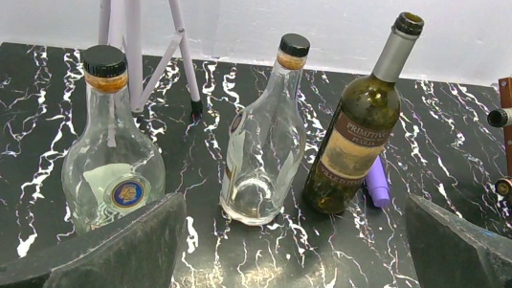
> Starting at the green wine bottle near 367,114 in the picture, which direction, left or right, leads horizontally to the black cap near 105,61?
Left
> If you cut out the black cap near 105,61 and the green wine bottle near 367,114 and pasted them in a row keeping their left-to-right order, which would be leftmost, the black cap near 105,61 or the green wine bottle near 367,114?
The black cap
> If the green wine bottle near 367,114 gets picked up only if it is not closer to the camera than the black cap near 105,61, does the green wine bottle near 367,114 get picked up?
Yes
